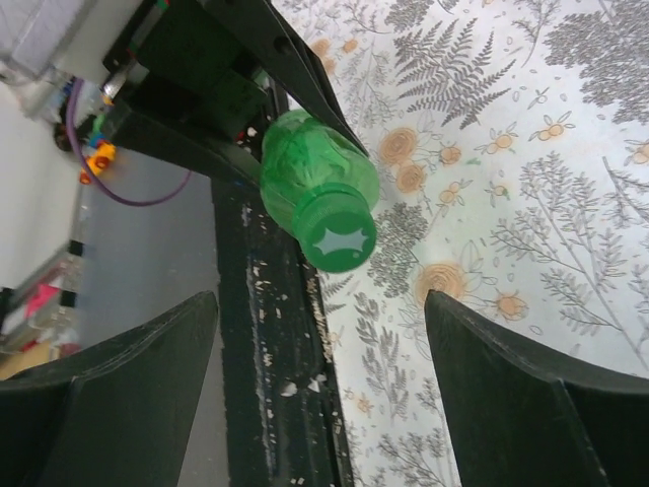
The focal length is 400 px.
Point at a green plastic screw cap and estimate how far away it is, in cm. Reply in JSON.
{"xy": [335, 228], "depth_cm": 14.6}
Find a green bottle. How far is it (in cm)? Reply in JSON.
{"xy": [318, 182], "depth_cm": 17.2}
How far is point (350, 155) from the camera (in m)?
0.19
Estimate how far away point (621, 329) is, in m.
0.23
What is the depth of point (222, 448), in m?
0.39
